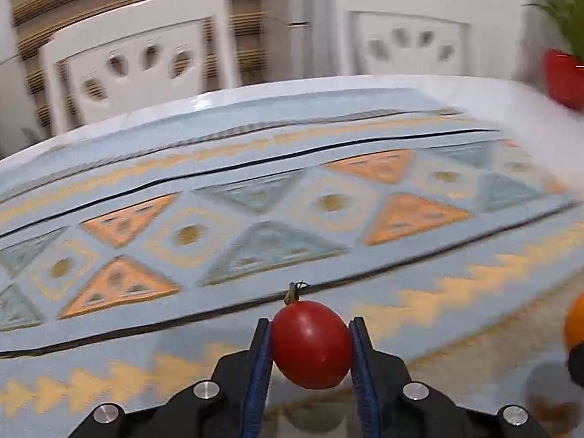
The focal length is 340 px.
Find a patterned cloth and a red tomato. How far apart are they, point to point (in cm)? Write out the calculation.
Patterned cloth: pixel (96, 272), depth ≈ 18.5 cm
Red tomato: pixel (310, 340), depth ≈ 10.3 cm
Gap across the image ≈ 13.8 cm
Depth gap = 18.5 − 10.3 = 8.2 cm
Total distance = √(gap across the image² + depth gap²) = √(13.8² + 8.2²) = 16.1 cm
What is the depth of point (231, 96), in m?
0.422
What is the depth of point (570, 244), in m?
0.203
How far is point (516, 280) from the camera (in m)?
0.182
